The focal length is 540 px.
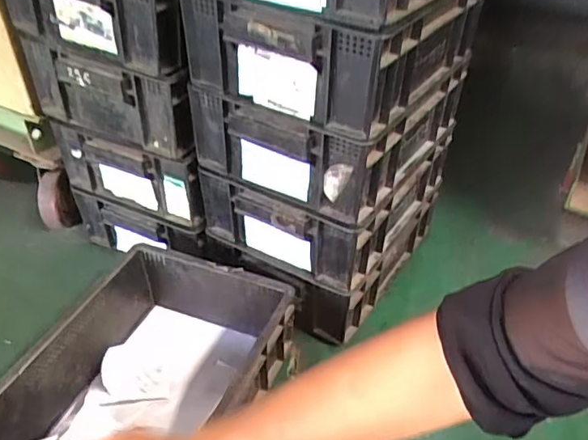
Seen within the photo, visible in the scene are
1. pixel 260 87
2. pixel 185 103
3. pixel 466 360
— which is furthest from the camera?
pixel 185 103

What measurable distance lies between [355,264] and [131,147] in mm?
343

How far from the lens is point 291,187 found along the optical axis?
2.169ft

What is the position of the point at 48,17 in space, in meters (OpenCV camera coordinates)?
(-0.308, -0.254, 0.708)

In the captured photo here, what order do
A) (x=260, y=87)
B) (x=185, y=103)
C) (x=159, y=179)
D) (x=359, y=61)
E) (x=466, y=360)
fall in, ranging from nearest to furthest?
(x=466, y=360) → (x=359, y=61) → (x=260, y=87) → (x=185, y=103) → (x=159, y=179)

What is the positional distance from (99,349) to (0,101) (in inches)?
17.32

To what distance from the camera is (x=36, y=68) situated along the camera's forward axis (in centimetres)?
77.3

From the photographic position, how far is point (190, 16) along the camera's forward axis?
60.4cm

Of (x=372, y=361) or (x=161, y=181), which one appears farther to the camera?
(x=161, y=181)

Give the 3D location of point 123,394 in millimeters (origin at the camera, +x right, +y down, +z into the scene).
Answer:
(-213, 218, 675)

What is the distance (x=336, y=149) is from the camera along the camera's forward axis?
0.588m

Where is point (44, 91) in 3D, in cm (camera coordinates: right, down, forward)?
(-35.1, -18.0, 79.1)

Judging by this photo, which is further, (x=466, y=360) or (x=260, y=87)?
(x=260, y=87)

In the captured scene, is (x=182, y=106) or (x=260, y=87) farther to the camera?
(x=182, y=106)

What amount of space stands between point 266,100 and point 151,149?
212 mm

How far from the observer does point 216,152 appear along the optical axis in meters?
0.705

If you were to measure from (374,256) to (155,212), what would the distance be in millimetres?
330

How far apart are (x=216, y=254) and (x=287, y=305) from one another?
0.154m

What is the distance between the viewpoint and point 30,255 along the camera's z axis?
0.967 meters

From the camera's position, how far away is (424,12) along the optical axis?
57.3 cm

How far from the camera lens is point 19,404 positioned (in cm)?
61.7

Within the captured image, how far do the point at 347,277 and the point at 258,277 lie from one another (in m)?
0.119

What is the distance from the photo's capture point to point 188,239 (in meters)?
0.817
